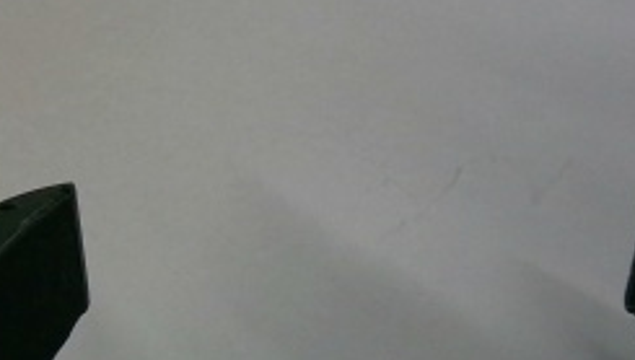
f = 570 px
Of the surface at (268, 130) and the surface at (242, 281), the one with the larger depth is the surface at (268, 130).
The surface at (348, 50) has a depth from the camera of 16.7 cm.
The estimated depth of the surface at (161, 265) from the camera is 14.0 cm.
